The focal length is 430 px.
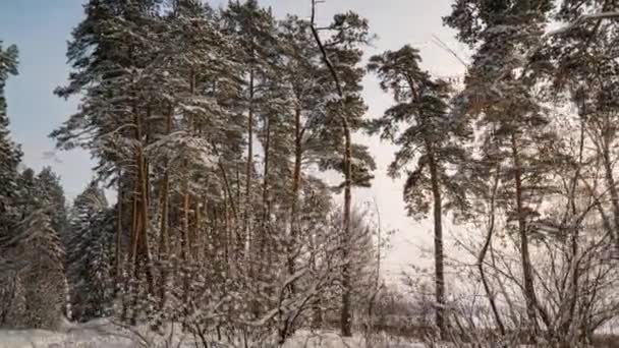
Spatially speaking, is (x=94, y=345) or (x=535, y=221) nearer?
(x=535, y=221)

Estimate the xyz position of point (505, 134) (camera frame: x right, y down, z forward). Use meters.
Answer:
(4.99, -1.00, 11.05)

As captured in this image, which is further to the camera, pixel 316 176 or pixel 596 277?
pixel 316 176

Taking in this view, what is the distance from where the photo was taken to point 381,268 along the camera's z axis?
13.4 meters

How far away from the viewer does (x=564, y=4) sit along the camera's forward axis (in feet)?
23.2

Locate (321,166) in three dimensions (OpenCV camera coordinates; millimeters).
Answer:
(429, -280, 15930)

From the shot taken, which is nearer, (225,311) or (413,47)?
(225,311)

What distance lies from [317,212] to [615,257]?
18.7ft

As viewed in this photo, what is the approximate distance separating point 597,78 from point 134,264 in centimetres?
1100

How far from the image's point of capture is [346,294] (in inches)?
398

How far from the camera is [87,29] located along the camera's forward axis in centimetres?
1374

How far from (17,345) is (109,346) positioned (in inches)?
146

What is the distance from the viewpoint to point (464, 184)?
1380 centimetres

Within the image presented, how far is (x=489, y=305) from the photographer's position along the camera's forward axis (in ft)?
14.8

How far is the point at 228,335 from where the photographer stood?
671 centimetres

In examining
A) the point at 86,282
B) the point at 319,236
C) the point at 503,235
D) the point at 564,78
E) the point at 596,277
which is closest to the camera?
the point at 596,277

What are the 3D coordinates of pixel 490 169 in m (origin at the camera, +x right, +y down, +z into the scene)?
(4.93, -0.12, 11.85)

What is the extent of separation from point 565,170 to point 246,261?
17.7 ft

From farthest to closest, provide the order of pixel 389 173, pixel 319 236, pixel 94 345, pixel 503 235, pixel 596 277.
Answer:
pixel 389 173, pixel 94 345, pixel 319 236, pixel 503 235, pixel 596 277

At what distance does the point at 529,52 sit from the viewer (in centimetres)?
546

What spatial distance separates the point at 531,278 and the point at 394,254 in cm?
916

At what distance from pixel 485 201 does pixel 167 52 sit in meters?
9.24

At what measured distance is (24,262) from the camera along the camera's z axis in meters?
17.3
